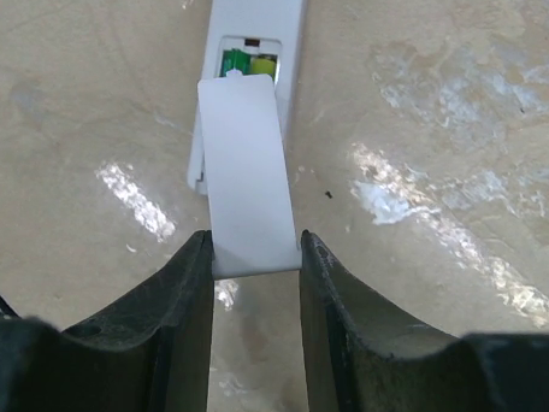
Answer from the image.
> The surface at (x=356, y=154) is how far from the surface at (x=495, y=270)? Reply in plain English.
They're about 70mm apart.
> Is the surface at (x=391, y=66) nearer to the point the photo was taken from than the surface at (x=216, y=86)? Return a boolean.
false
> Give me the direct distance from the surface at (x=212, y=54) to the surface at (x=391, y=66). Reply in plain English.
Around 74mm, point to point.
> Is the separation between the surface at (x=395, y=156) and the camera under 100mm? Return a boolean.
false
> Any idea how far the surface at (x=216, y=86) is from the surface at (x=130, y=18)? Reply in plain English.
The distance is about 85mm.
